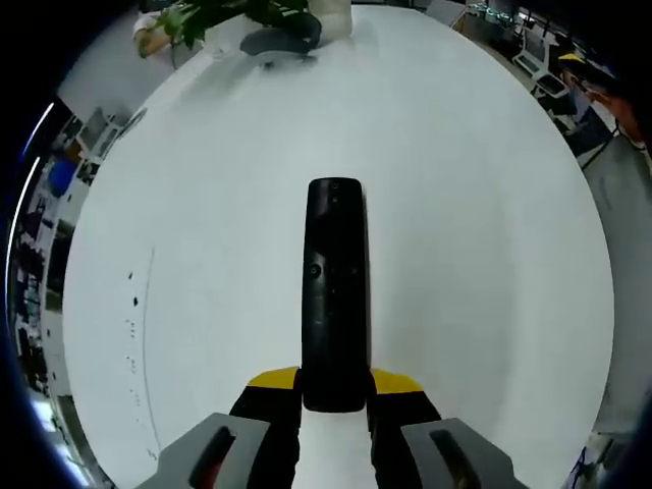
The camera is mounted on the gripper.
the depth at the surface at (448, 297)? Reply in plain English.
The z-distance from the camera to the surface at (448, 297) is 5.4 in.
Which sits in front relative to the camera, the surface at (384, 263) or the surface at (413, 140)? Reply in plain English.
Between the surface at (384, 263) and the surface at (413, 140), the one closer to the camera is the surface at (384, 263).
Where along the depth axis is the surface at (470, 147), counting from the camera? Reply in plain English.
Measured from the camera, the surface at (470, 147) is 6.4 in away.
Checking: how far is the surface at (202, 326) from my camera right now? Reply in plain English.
The range from the camera to the surface at (202, 326) is 5.9 in.
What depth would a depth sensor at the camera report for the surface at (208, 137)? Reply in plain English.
Along the camera's viewing axis, the surface at (208, 137) is 8.1 in out.
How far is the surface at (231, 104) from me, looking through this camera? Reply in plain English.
The camera is separated from the surface at (231, 104) by 8.7 in.
